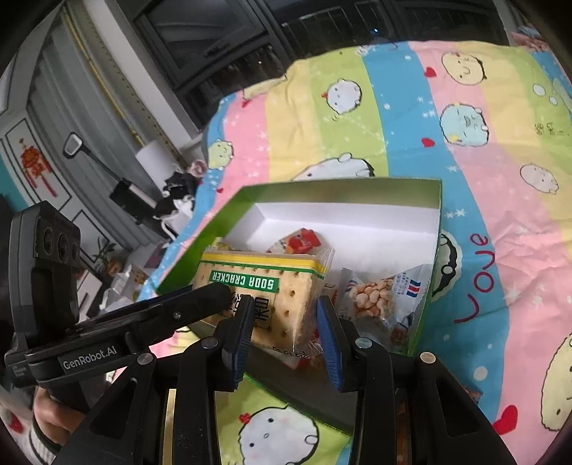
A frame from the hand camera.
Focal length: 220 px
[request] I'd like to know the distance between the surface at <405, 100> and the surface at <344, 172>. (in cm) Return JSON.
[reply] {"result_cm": 19.8}
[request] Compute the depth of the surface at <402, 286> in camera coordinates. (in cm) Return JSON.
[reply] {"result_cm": 13.0}
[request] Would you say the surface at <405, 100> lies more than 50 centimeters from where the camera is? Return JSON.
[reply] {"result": false}
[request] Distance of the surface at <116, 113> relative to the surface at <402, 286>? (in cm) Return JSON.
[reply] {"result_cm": 146.8}
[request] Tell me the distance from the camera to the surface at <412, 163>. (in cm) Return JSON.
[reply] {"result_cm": 29.2}
